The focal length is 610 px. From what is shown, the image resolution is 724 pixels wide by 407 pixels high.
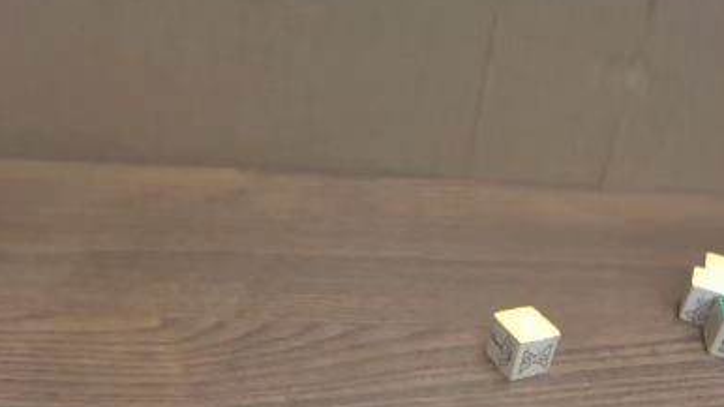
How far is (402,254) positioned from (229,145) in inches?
9.23

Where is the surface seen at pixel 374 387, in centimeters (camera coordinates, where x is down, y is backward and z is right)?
(10.8, -35.0, 0.7)

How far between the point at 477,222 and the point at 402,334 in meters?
0.190

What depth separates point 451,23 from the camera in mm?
582

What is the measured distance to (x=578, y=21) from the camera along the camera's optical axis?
1.923ft

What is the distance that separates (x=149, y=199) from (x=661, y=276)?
0.441 meters

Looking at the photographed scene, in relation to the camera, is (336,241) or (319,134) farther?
(319,134)

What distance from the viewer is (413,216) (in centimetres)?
55.4

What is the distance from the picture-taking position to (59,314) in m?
0.387

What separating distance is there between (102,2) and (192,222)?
224mm

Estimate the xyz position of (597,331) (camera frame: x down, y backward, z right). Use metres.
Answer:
(0.089, -0.416, 0.163)

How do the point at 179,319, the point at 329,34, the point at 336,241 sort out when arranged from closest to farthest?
the point at 179,319
the point at 336,241
the point at 329,34

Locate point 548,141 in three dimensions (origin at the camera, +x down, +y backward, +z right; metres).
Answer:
(-0.062, -0.633, 0.191)

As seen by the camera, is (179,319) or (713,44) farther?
(713,44)

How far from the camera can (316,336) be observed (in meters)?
0.388

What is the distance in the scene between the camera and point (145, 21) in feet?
1.882

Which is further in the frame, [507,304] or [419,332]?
[507,304]

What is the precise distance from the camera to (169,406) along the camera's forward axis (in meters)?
0.323

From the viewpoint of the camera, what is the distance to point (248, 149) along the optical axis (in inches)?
24.66

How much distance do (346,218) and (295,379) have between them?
0.212 m

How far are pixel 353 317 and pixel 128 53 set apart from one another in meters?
0.352

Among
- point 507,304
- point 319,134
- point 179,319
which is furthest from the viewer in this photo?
point 319,134

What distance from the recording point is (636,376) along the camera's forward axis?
0.377m
